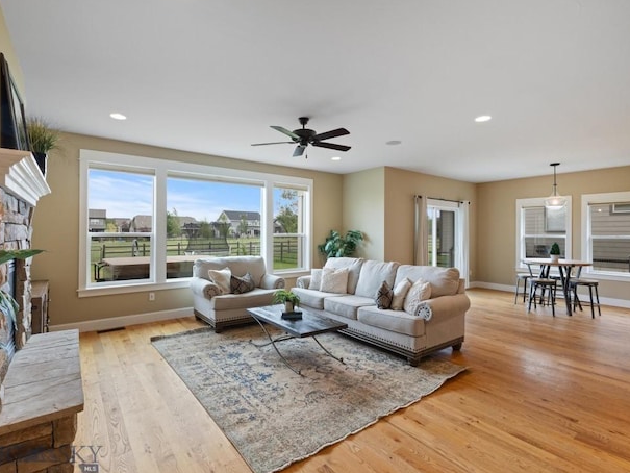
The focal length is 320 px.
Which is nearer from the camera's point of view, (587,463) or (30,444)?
(30,444)

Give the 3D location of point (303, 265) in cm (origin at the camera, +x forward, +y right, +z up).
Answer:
(663, -24, -58)

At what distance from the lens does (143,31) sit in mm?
2102

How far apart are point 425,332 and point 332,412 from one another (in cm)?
137

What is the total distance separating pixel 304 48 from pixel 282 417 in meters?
2.68

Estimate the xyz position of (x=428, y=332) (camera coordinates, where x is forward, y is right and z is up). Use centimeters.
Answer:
(337, 117, -99)

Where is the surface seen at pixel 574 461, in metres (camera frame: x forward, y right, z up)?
(1.99, 1.56, -1.35)

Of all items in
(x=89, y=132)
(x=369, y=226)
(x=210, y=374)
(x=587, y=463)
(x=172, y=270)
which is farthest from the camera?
(x=369, y=226)

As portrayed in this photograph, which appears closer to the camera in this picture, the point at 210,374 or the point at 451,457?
the point at 451,457

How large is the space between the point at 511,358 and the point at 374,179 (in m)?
3.86

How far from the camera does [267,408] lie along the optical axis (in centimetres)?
248

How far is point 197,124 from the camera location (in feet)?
12.6

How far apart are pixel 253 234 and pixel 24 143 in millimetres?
3859

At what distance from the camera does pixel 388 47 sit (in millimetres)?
2289

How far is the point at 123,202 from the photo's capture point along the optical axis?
4658 mm

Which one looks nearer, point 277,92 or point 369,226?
point 277,92

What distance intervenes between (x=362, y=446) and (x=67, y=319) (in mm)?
4128

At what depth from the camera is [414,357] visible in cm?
327

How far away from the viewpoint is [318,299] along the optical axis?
4345mm

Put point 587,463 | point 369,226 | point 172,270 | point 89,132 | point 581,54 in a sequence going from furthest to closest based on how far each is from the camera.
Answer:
point 369,226 → point 172,270 → point 89,132 → point 581,54 → point 587,463

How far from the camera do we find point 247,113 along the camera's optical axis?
348 centimetres

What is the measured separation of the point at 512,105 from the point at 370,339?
2884 mm

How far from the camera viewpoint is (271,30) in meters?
2.10
